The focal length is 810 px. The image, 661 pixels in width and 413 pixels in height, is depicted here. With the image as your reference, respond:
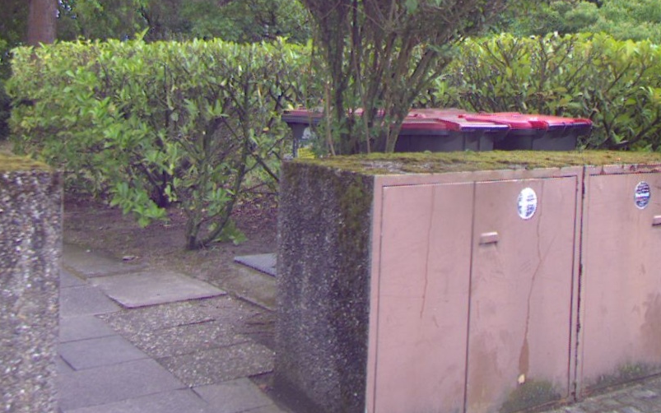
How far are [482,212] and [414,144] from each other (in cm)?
103

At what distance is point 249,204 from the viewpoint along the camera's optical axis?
7.90 metres

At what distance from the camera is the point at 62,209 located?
7720 millimetres

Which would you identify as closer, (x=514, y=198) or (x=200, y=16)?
(x=514, y=198)

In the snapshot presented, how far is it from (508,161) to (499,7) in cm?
76

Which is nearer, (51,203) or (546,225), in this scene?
(546,225)

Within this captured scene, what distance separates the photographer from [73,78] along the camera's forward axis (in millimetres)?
6728

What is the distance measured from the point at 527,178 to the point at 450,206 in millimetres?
459

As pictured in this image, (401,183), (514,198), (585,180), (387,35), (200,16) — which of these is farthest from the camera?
(200,16)

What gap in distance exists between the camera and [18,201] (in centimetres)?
834

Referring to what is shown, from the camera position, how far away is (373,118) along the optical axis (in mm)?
4393

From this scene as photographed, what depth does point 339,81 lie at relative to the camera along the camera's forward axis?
4289 mm

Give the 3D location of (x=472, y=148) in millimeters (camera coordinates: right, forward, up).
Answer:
(698, 4149, 285)

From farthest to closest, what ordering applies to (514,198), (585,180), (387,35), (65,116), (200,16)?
(200,16)
(65,116)
(387,35)
(585,180)
(514,198)

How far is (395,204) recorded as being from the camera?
128 inches

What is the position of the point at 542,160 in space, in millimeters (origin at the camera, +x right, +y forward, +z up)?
(963, 3869, 216)

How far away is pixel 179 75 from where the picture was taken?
6087 millimetres

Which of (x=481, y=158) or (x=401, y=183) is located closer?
(x=401, y=183)

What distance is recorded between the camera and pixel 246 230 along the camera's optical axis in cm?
667

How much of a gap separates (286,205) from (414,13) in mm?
1066

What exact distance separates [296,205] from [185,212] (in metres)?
3.06

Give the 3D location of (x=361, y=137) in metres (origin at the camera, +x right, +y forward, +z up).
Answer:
(0.17, 4.56, 0.37)

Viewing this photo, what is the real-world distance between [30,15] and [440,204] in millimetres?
13087
